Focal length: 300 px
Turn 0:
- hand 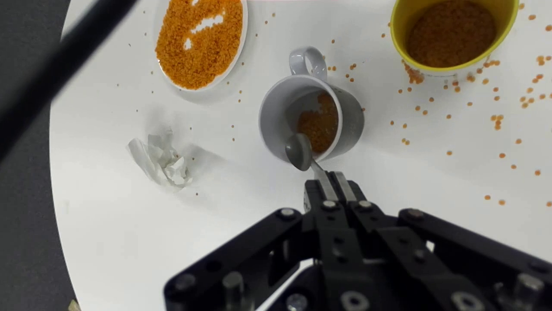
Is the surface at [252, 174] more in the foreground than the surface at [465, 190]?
no
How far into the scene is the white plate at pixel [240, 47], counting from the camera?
41.2 cm
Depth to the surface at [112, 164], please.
60.3 cm
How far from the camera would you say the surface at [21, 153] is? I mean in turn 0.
243.7 cm
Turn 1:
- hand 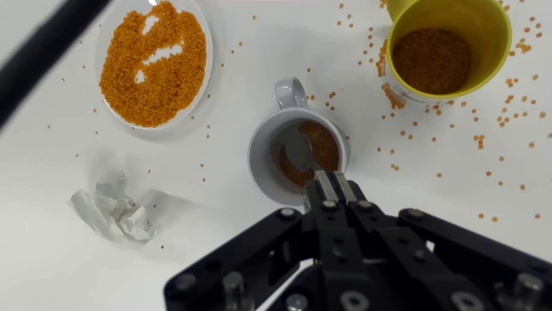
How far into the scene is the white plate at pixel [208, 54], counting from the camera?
37.1 cm
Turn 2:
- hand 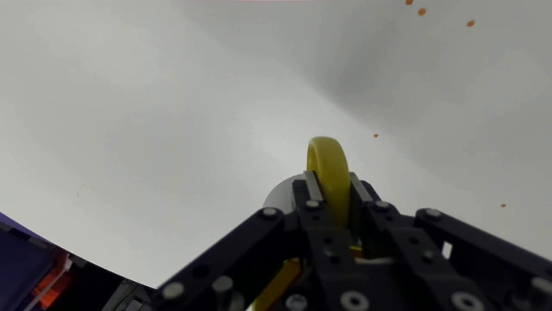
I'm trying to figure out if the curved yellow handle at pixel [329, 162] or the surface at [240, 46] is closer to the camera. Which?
the curved yellow handle at pixel [329, 162]
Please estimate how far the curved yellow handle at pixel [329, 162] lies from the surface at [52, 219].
62.1 cm
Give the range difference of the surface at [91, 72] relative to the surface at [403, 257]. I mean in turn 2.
24.6 cm
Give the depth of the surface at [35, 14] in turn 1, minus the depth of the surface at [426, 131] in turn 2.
20.5 cm
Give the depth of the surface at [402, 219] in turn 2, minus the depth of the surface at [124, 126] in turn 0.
-45.5 cm
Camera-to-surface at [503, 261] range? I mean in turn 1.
9.0 cm
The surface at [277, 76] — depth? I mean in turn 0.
40.3 cm
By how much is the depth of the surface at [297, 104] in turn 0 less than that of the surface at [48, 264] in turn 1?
13.3 cm
